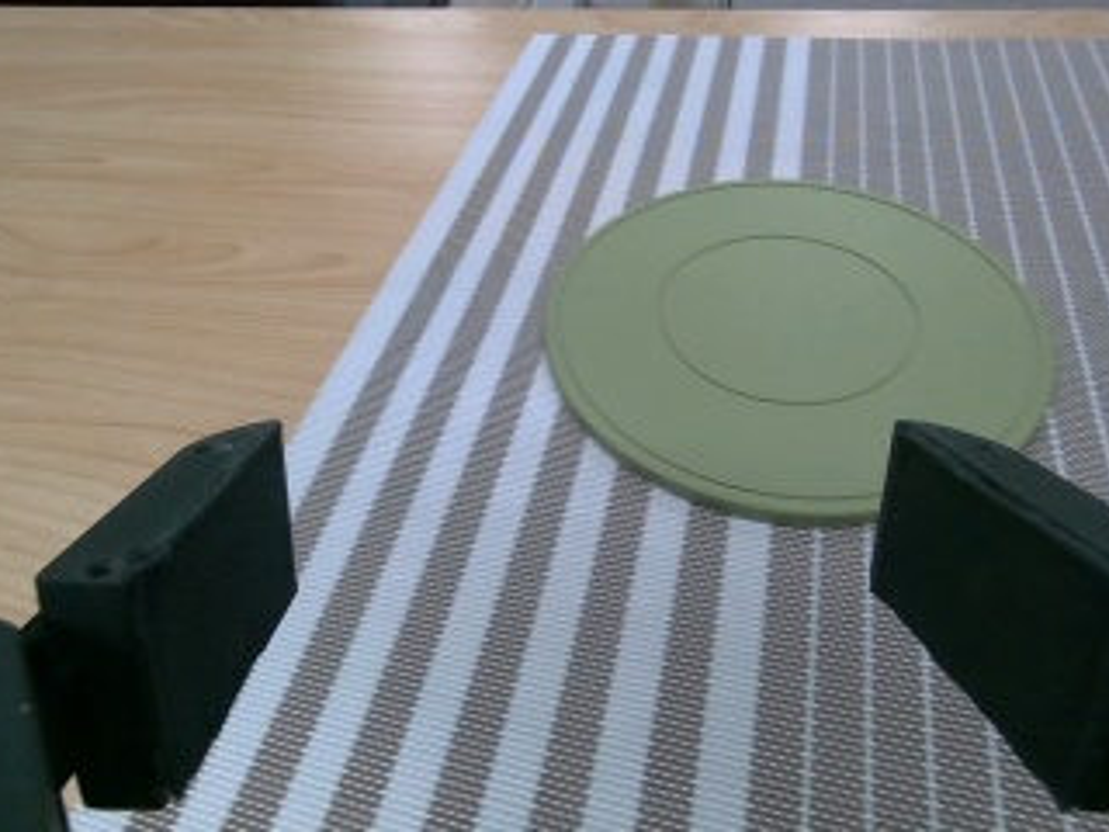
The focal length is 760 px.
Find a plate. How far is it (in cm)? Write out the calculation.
Position in the image: (798, 348)
Endpoints: (549, 353), (1051, 353)
Size in pixels = 1051 - 549 = 502 px
Physical size ~ 15.6 cm
Distance from the camera = focal length * physical size / size in pixels = 760 * 15.6 / 502 = 23.6 cm
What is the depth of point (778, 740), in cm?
17.1
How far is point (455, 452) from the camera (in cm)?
23.5
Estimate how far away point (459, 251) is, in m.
0.30
